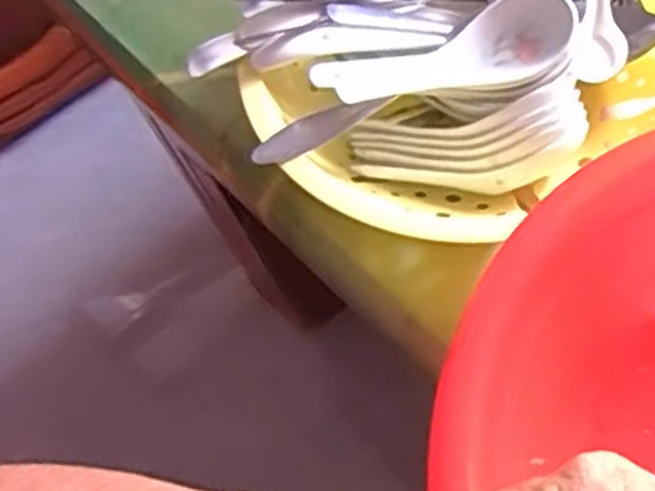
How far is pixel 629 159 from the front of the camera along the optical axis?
0.363 meters

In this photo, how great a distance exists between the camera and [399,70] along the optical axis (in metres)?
0.449

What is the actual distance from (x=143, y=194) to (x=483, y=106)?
0.748 metres

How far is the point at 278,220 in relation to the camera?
0.518 metres

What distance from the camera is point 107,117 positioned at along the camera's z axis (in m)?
1.179

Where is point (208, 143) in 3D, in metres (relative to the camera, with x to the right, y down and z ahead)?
(-0.066, -0.062, 0.538)

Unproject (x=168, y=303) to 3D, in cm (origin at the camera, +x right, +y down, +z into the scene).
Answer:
(-16.8, 6.2, 105.4)

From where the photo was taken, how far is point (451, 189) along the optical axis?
0.472m

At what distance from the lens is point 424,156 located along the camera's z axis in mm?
466

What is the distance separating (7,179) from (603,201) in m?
0.968

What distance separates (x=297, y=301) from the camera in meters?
0.995

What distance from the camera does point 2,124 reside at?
1.146 meters

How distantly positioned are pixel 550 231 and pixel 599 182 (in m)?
0.031

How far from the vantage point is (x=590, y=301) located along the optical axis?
0.389m

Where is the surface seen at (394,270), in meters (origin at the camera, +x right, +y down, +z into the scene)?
(0.038, 0.013, 0.469)
